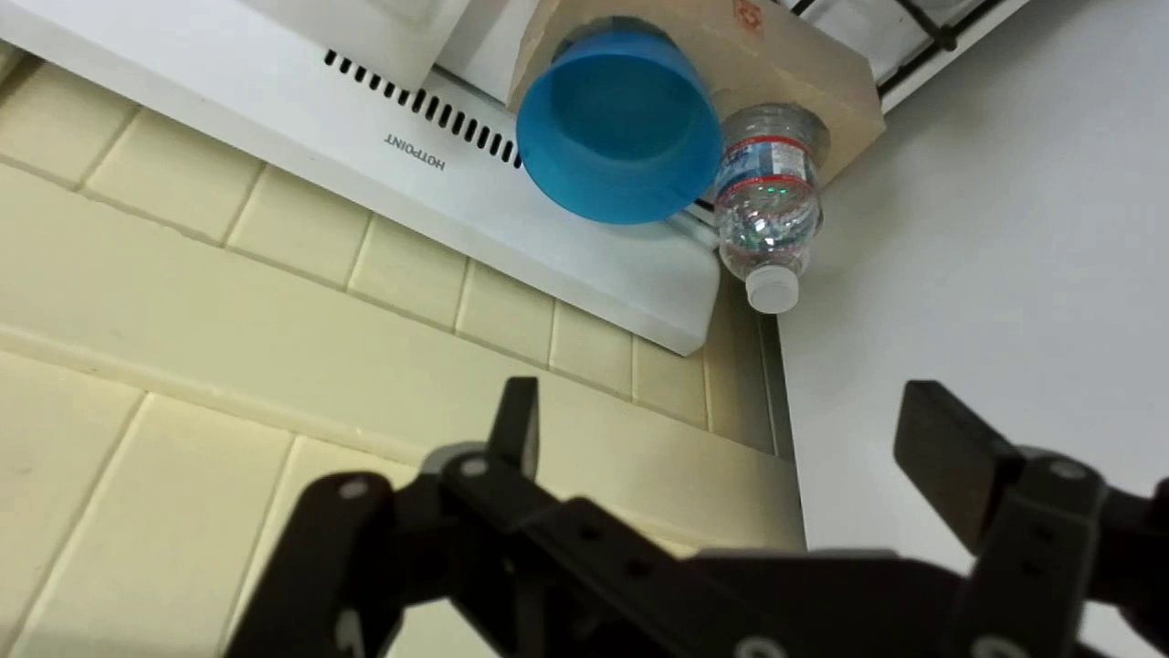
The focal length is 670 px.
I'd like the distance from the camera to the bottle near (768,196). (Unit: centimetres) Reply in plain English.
Seen from the camera, the bottle near (768,196) lies at a depth of 39.2 cm.
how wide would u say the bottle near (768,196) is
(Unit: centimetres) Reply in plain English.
From the image, the width of the bottle near (768,196) is estimated at 6.3 cm.
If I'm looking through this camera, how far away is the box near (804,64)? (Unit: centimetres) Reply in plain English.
Relative to the camera, the box near (804,64) sits at a depth of 40.9 cm.
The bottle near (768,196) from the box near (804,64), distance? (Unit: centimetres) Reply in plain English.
A straight line from the bottle near (768,196) to the box near (804,64) would be 9.0 cm long.
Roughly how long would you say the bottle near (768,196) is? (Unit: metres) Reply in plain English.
Along its longest axis, the bottle near (768,196) measures 0.128 m.
